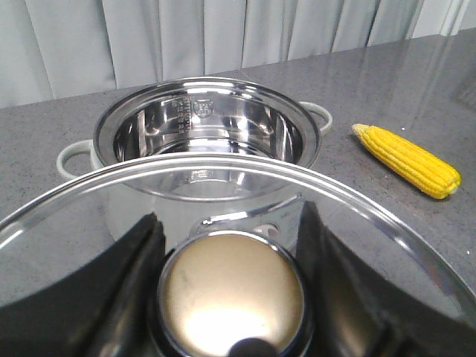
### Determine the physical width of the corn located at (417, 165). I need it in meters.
0.049 meters.

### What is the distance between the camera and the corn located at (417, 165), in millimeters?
513 millimeters.

